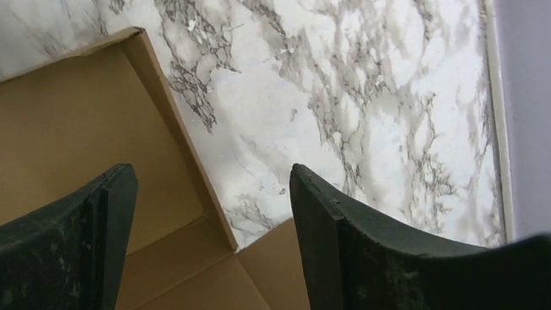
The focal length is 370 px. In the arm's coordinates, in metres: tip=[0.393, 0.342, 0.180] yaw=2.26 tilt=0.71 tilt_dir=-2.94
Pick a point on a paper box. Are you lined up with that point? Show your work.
Paper box: at (34, 138)
Going straight down, the gripper lands at: (144, 101)
Gap right in the image ≈ -0.084 m
Gap up in the image ≈ -0.022 m
Image right, in the arm's axes = (cos(yaw), sin(yaw)) = (cos(2.26), sin(2.26)) = (-0.636, 0.772)
Image up, in the arm's axes = (-sin(yaw), cos(yaw)) = (-0.772, -0.636)
Move = gap right × image right + gap up × image up = -0.084 × (-0.636, 0.772) + (-0.022) × (-0.772, -0.636) = (0.070, -0.051) m
Target = tip + move = (0.393, 0.342) + (0.070, -0.051) = (0.463, 0.291) m
Length of the move = √(0.070² + (-0.051)²) = 0.087 m
Lined up (within 0.02 m)? 0.087 ≥ 0.02, so no
